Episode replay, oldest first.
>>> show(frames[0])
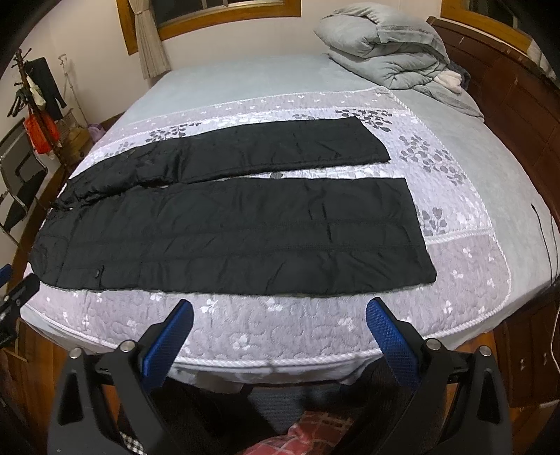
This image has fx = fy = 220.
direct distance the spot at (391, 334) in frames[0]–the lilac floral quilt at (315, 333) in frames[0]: 17 cm
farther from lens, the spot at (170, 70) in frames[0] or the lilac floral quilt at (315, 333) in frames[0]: the spot at (170, 70) in frames[0]
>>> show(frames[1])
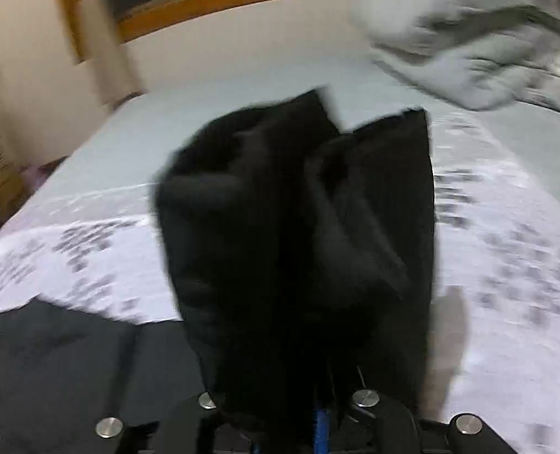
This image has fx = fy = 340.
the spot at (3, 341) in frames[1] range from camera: 33 cm
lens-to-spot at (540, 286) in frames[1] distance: 28 cm
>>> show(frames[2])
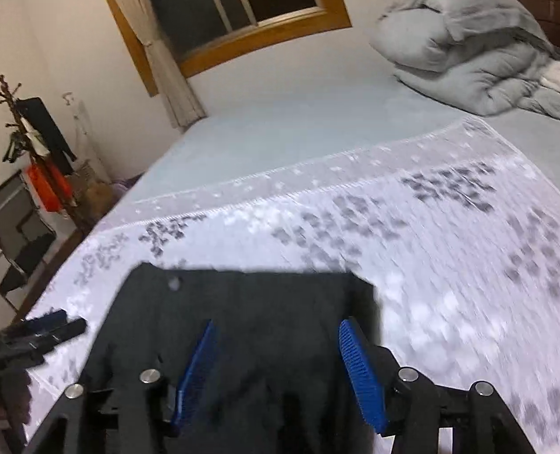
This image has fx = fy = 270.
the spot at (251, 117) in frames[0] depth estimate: 54 cm
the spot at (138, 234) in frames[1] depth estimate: 54 cm
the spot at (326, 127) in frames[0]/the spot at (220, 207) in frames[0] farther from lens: the spot at (326, 127) in frames[0]
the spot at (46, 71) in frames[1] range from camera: 181 cm
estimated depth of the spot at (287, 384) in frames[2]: 16 cm
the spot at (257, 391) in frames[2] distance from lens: 17 cm
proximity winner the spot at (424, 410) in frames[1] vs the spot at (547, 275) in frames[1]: the spot at (424, 410) in frames[1]
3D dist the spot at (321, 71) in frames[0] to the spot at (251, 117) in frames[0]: 63 cm
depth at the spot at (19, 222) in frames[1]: 73 cm
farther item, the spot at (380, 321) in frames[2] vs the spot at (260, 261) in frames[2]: the spot at (260, 261) in frames[2]
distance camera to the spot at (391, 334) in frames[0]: 8 cm
